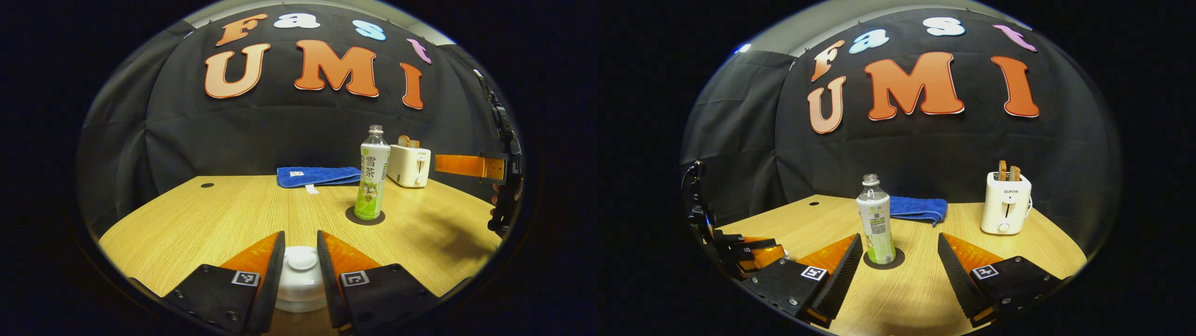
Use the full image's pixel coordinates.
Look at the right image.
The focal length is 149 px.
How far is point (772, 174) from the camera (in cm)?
62.9
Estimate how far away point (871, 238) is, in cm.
22.3
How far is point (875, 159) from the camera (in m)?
0.53
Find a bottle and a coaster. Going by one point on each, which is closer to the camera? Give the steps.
Bottle: pixel (877, 219), depth ≈ 21.7 cm
Coaster: pixel (900, 258), depth ≈ 25.5 cm
Compare the depths: 21.7 < 25.5
Closer to the camera: bottle
